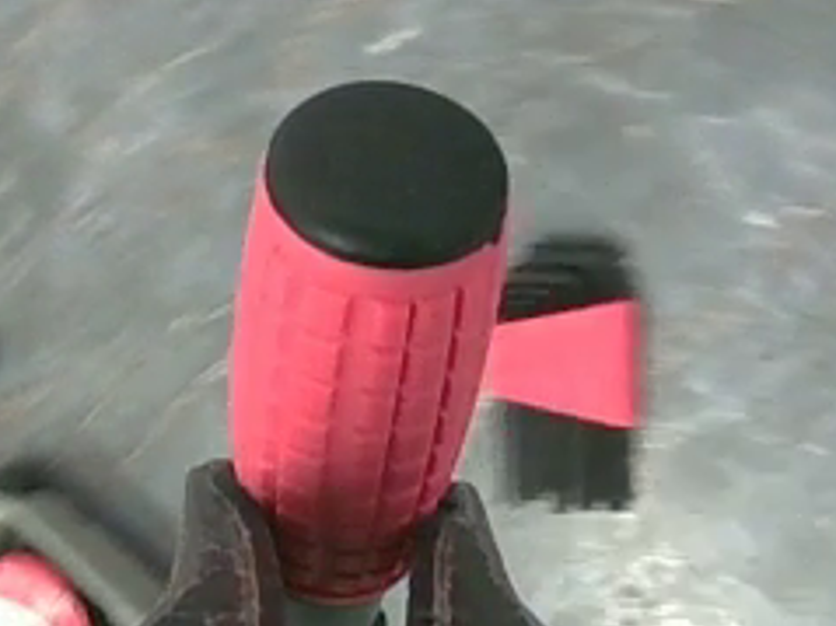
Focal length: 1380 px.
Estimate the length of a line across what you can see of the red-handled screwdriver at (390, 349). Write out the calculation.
Real size ≈ 2.2 cm
Edges: (233, 318), (483, 368)
Size in the image = √((483 − 233)² + (368 − 318)²) = 255 px
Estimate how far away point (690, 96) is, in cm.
30.0
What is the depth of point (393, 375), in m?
0.112
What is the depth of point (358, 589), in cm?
11.1
